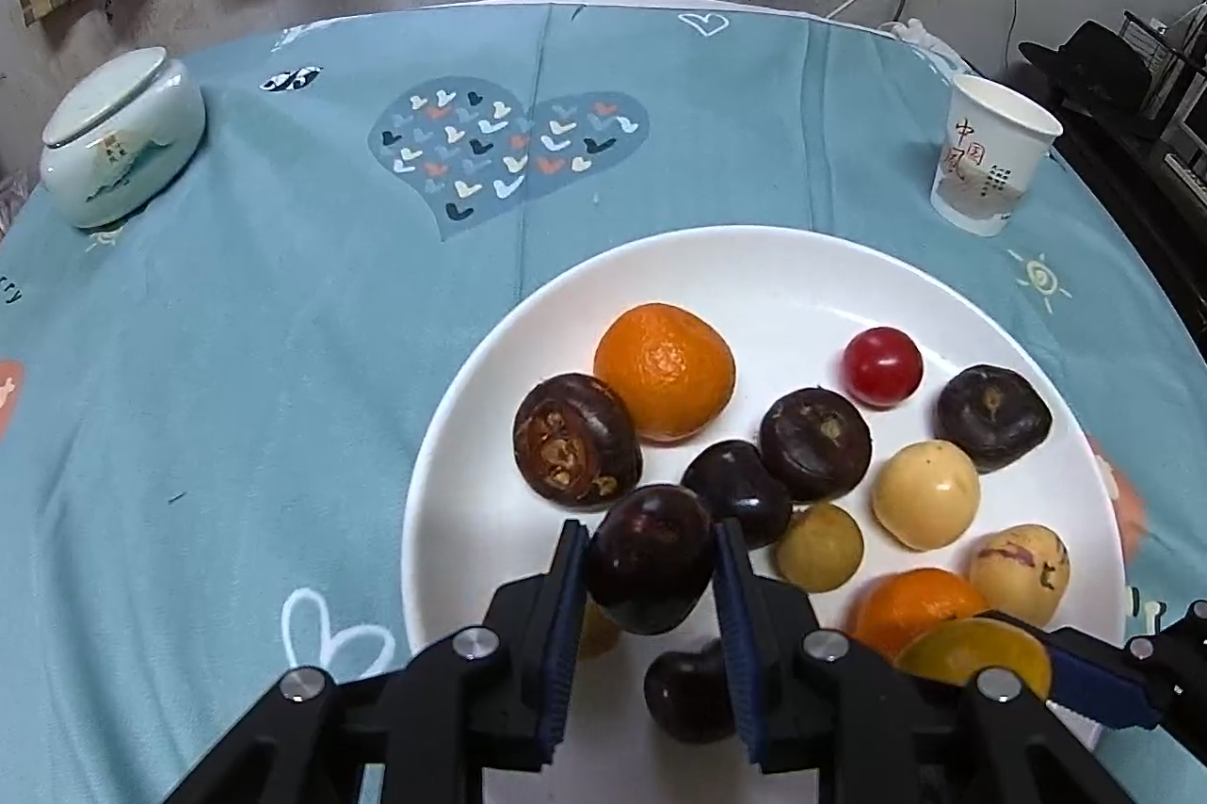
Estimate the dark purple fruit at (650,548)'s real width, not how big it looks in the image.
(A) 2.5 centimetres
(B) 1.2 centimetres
(A) 2.5 centimetres
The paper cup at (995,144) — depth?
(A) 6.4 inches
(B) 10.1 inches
(B) 10.1 inches
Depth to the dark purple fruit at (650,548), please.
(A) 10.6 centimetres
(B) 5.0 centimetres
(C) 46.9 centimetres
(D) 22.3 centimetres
(A) 10.6 centimetres
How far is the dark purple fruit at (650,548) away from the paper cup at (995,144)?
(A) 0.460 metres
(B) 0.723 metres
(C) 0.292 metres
(C) 0.292 metres
